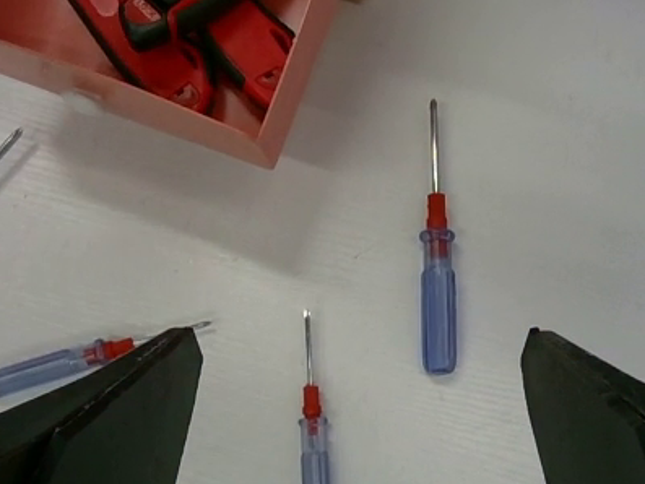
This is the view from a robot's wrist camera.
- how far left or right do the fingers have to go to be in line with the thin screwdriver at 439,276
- Estimate: 1.8 inches to the right.
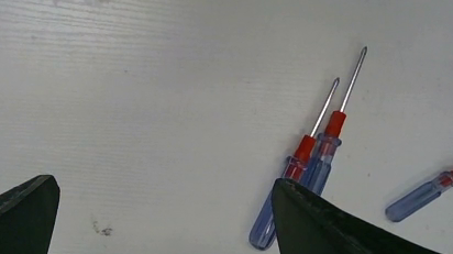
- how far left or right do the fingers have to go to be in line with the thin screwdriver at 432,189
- Estimate: 9.0 inches to the right.
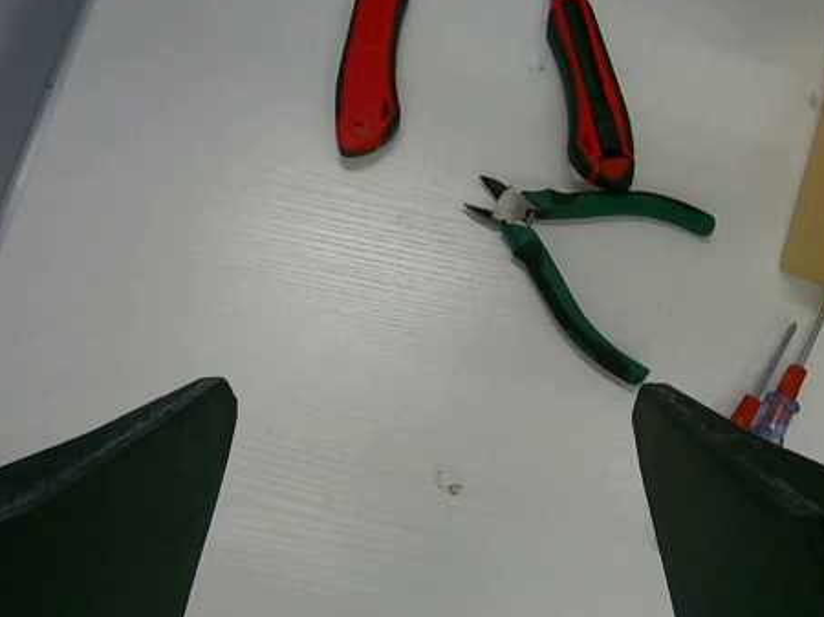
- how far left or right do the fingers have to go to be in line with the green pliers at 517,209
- Estimate: 1.5 inches to the right.
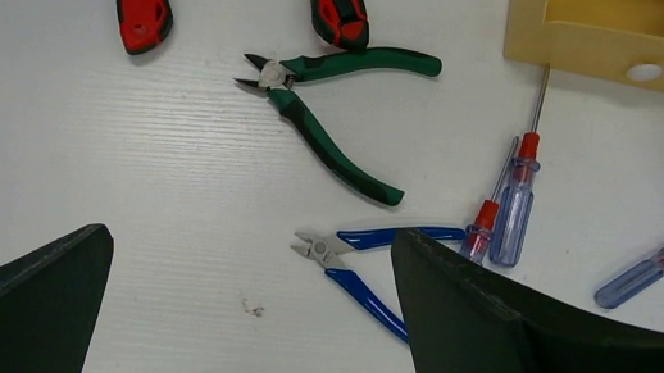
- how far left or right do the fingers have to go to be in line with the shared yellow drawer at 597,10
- Estimate: 10.7 inches to the right.
